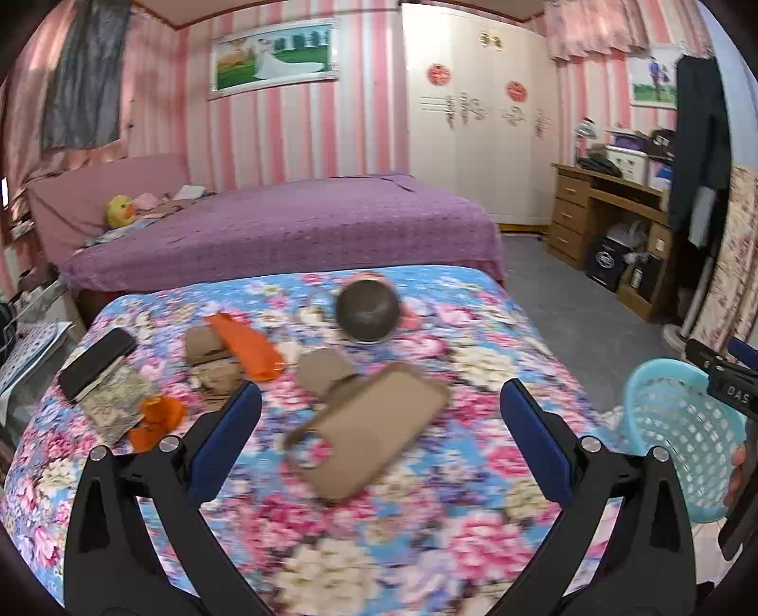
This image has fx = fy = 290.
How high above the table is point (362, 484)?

~0 cm

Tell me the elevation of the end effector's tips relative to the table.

~11 cm

